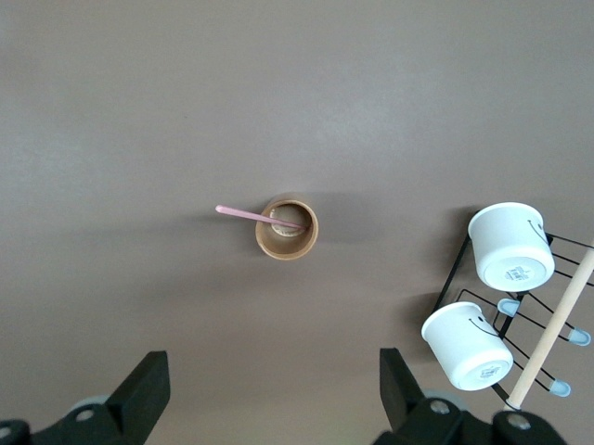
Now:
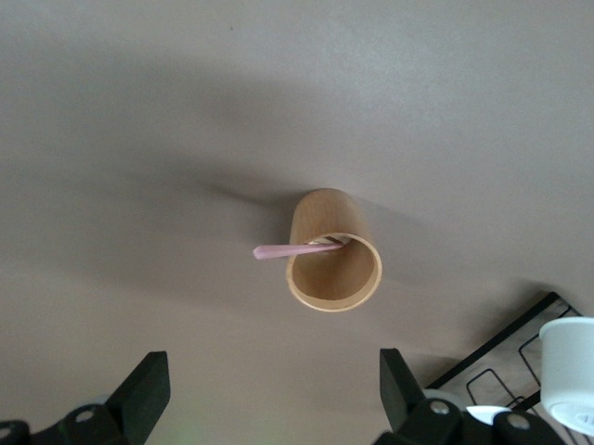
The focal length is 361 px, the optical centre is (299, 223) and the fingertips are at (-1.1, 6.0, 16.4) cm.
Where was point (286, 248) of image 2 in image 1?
[246, 214]
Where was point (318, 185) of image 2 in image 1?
[276, 193]
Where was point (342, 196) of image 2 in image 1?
[292, 193]
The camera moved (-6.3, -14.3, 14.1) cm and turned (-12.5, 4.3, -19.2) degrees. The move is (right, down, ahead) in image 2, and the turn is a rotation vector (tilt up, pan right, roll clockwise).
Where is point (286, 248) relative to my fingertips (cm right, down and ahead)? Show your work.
Match in image 1: (246, 214)
Lens distortion: small
Corrected for the turn = (246, 214) rotated by (12.5, -4.3, 19.2) degrees = (236, 112)
Parallax in y = 112 − 248 = -136 px
Pixels from centre = 112 − 223 = -111 px
Depth = (focal length × move down − pixels from centre × move ahead) / parallax = (361 × (-14.3) − (-111) × 14.1) / (-136) = (-5162.3 − (-1565.1)) / (-136) = -3597.2 / (-136) = 26.4 cm
Right of the camera = (x − centre x) × depth / focal length = (286 − 299) × 26.4 / 361 = -1.0 cm
Down from the camera = (y − centre y) × depth / focal length = (248 − 223) × 26.4 / 361 = 1.8 cm
Offset = (right, down, depth) − fingertips = (-1.0, 1.8, 26.4) − (-1.1, 6.0, 16.4) = (0.1, -4.2, 10.0) cm
If I closed now, would that point be between the fingertips? no
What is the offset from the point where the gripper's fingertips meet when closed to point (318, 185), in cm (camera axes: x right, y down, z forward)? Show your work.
Match in image 1: (276, 193)
Lens distortion: small
Corrected for the turn = (276, 193) rotated by (12.5, -4.3, 19.2) degrees = (273, 101)
Parallax in y = 101 − 185 = -84 px
Pixels from centre = 101 − 223 = -122 px
Depth = (focal length × move down − pixels from centre × move ahead) / parallax = (361 × (-14.3) − (-122) × 14.1) / (-84) = (-5162.3 − (-1720.2)) / (-84) = -3442.1 / (-84) = 41.0 cm
Right of the camera = (x − centre x) × depth / focal length = (318 − 299) × 41.0 / 361 = 2.2 cm
Down from the camera = (y − centre y) × depth / focal length = (185 − 223) × 41.0 / 361 = -4.3 cm
Offset = (right, down, depth) − fingertips = (2.2, -4.3, 41.0) − (-1.1, 6.0, 16.4) = (3.3, -10.3, 24.6) cm
If I closed now, would that point be between the fingertips? no
